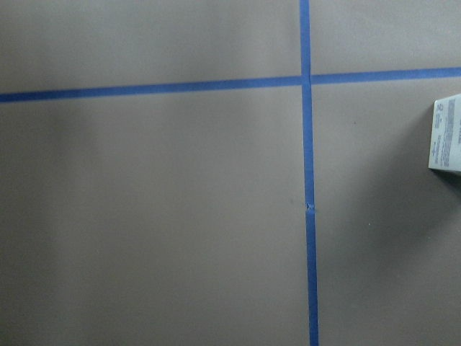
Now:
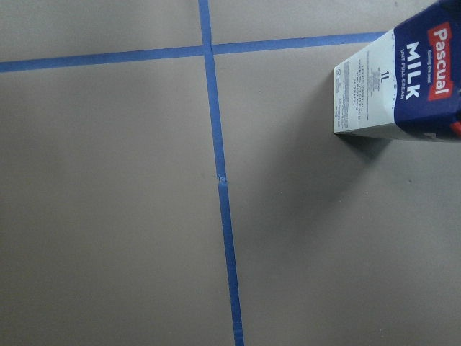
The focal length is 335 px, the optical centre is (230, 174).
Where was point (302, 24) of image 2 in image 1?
[404, 56]
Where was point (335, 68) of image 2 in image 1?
[435, 102]
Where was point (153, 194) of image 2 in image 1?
[243, 216]
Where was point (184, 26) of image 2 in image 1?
[285, 56]
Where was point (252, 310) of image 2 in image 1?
[329, 336]
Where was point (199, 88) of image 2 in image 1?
[294, 117]
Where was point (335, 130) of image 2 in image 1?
[431, 165]
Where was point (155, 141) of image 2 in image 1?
[248, 166]
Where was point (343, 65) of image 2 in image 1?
[447, 102]
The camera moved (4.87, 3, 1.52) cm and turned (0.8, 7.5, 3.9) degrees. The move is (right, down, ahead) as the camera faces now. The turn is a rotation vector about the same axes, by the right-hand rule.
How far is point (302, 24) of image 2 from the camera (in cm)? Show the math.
In image 1: (404, 56)
Lens distortion: small
With the camera's turn undone = (404, 56) rotated by (-0.8, -7.5, -3.9) degrees = (343, 58)
Shift in x = 343 - 302 = 41 px
Pixels from centre = 343 - 230 = 113 px
Depth = (focal length · move right - pixels from centre · move ahead) / shift = (335 · 4.87 - 113 · 1.52) / 41 = (1631.45 - 171.76) / 41 = 1459.69 / 41 = 35.6 cm
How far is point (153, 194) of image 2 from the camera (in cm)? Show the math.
In image 1: (243, 216)
Lens distortion: small
With the camera's turn undone = (243, 216) rotated by (-0.8, -7.5, -3.9) degrees = (202, 221)
Shift in x = 202 - 153 = 49 px
Pixels from centre = 202 - 230 = -28 px
Depth = (focal length · move right - pixels from centre · move ahead) / shift = (335 · 4.87 - (-28) · 1.52) / 49 = (1631.45 - (-42.56)) / 49 = 1674.01 / 49 = 34.2 cm
